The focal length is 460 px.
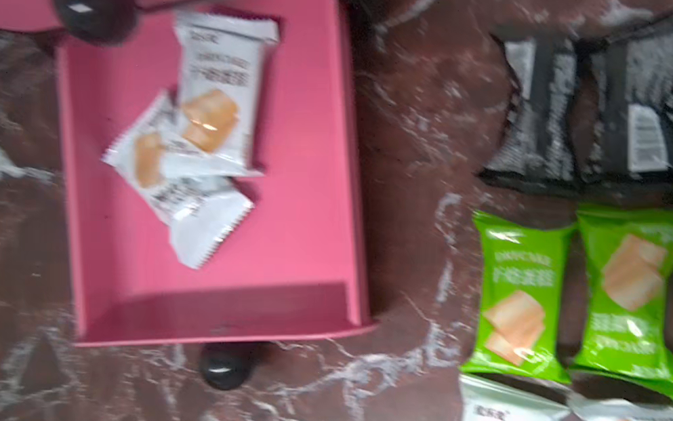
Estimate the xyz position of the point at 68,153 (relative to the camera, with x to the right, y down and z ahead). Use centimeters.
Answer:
(-14.5, -2.8, 30.9)

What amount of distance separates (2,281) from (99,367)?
0.105 meters

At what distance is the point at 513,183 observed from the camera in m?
0.212

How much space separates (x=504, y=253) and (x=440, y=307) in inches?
1.88

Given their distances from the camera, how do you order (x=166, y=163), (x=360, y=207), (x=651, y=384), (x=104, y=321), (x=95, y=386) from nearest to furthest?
1. (x=651, y=384)
2. (x=360, y=207)
3. (x=166, y=163)
4. (x=104, y=321)
5. (x=95, y=386)

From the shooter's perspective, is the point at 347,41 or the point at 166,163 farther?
the point at 166,163

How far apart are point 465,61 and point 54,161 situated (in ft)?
0.969

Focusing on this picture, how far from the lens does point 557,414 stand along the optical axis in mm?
192

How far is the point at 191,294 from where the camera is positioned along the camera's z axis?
1.005ft

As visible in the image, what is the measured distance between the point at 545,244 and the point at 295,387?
164 millimetres

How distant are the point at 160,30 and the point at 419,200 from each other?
19.2 centimetres

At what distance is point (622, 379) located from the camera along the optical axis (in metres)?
0.175

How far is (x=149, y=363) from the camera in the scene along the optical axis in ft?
1.064

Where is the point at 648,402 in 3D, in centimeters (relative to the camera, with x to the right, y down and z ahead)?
(14.8, 8.5, 18.4)

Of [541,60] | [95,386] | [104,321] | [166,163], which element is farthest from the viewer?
[95,386]

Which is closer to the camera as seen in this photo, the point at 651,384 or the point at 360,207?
the point at 651,384

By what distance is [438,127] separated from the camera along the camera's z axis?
25.0 cm

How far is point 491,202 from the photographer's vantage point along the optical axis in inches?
9.13

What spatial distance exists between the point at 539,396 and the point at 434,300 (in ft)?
0.236

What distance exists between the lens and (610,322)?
0.592ft

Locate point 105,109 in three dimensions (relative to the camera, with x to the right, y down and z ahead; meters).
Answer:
(-0.133, -0.055, 0.328)

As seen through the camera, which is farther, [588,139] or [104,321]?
[104,321]

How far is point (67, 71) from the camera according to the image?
31.2cm
